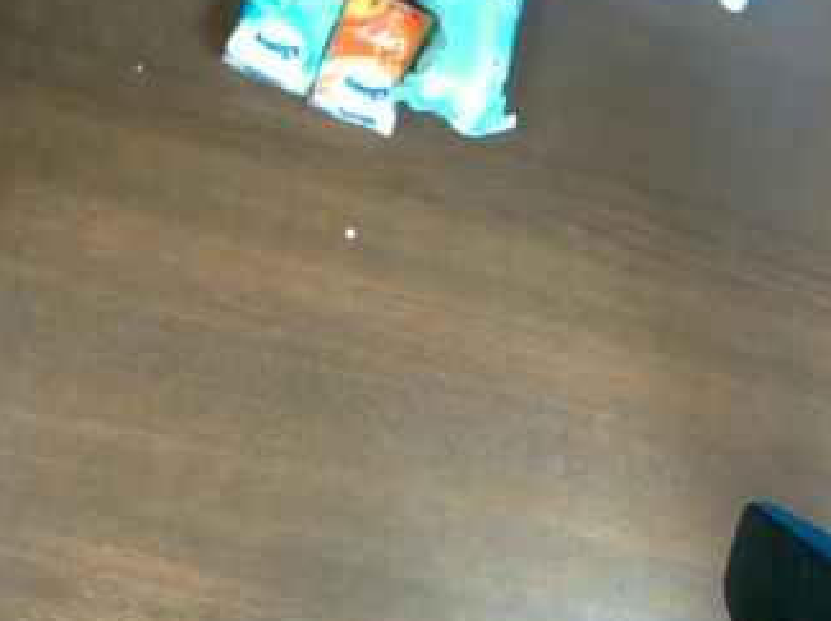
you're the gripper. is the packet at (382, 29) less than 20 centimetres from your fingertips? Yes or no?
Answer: no
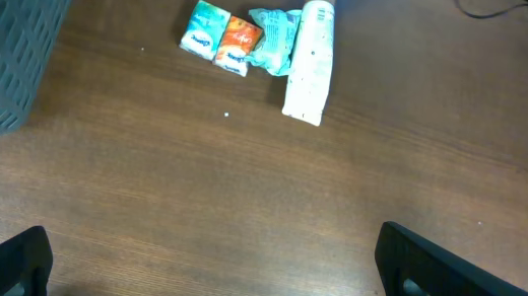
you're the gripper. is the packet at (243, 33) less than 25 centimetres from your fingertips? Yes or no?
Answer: no
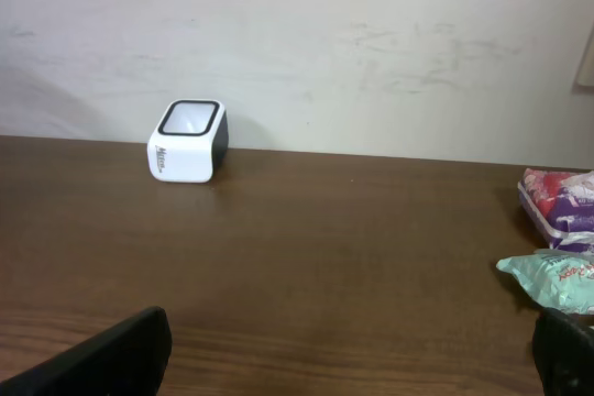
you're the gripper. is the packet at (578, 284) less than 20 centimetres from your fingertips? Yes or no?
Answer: no
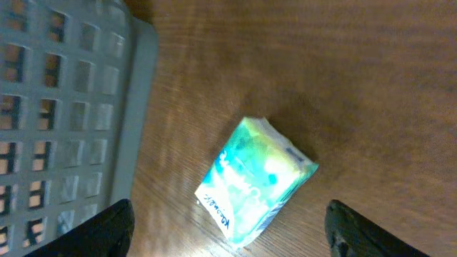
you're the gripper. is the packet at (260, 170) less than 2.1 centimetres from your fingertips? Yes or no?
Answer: no
